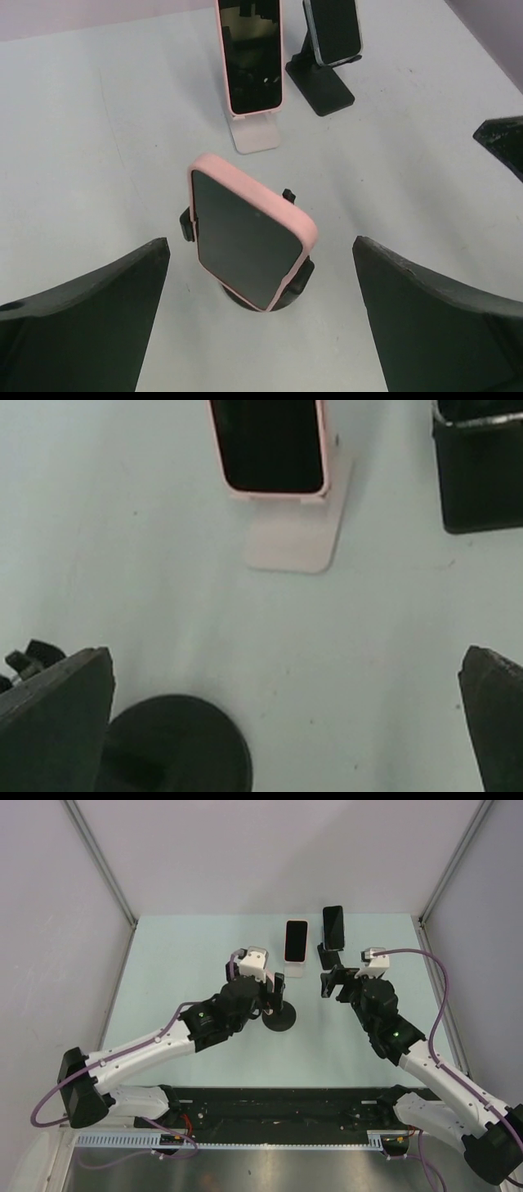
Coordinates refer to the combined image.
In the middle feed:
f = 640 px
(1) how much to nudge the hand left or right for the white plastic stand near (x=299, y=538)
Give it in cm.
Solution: 0.8 cm to the right
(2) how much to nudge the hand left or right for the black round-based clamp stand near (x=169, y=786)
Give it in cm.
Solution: 7.1 cm to the left
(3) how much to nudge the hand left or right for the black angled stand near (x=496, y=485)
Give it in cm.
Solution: 14.1 cm to the right
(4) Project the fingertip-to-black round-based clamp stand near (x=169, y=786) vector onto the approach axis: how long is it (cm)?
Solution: 6.8 cm
